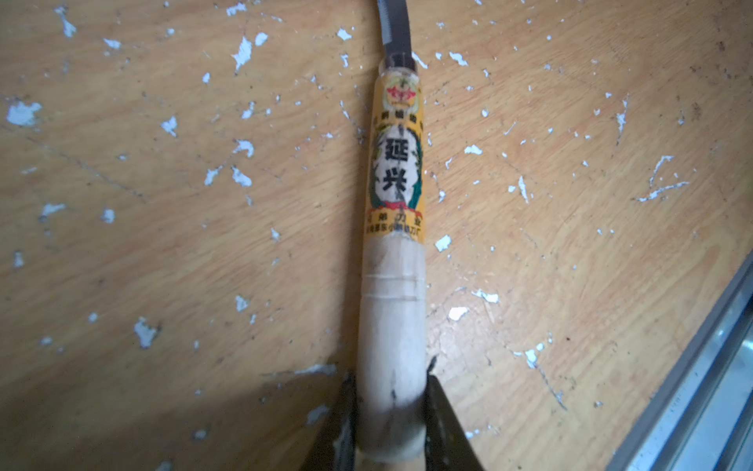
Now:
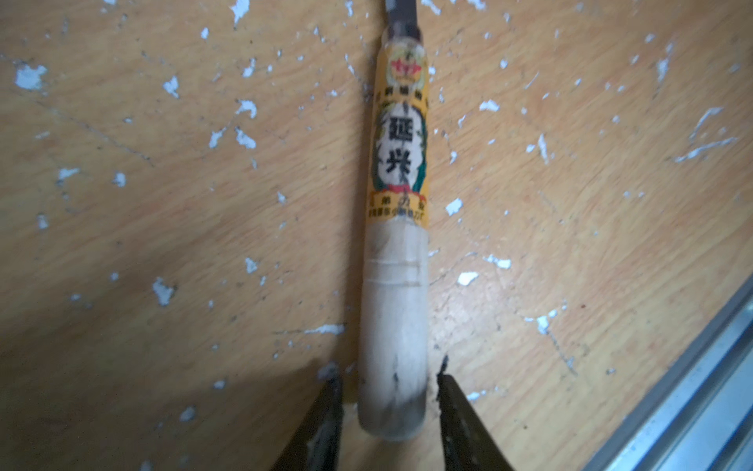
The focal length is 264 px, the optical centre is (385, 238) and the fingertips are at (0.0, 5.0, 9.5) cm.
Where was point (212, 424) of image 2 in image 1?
out of view
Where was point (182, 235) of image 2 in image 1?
[170, 273]
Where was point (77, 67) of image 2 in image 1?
[73, 105]
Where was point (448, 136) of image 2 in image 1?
[436, 177]
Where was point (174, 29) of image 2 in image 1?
[176, 73]
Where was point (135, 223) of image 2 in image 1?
[121, 260]
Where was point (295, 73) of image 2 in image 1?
[292, 117]
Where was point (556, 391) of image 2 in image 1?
[548, 427]
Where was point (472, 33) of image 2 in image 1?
[456, 85]
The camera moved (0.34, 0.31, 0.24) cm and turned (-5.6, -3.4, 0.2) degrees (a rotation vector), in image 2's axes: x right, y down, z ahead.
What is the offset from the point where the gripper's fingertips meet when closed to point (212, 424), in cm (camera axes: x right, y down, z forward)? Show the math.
In image 1: out of view, so can't triangulate
Depth ≈ 8.8 cm
Right of the camera ≈ -5.8 cm
Down from the camera ≈ 5.8 cm
Offset = (right, down, depth) − fingertips = (-5.8, 5.8, 8.8) − (0.0, 5.0, 9.5) = (-5.8, 0.8, -0.7) cm
Would closing now pinch that exact spot? no
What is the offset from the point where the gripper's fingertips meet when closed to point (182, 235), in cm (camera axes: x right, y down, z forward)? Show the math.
In image 1: (170, 273)
Lens distortion: small
With the camera's turn undone = (170, 273) rotated by (5.6, 3.4, -0.2) degrees = (197, 247)
Parallax in x = 197 − 182 = 15 px
Pixels from centre = 197 − 385 = -188 px
Depth = (focal length × move right − pixels from centre × move ahead) / parallax = (264 × 0.34 − (-188) × 0.24) / 15 = (89.76 − (-45.12)) / 15 = 134.88 / 15 = 9.0 cm
Right of the camera = (x − centre x) × depth / focal length = (182 − 385) × 9.0 / 264 = -6.9 cm
Down from the camera = (y − centre y) × depth / focal length = (235 − 238) × 9.0 / 264 = -0.1 cm
Offset = (right, down, depth) − fingertips = (-6.9, -0.1, 9.0) − (0.0, 5.0, 9.5) = (-6.9, -5.1, -0.5) cm
Would closing now pinch that exact spot? no
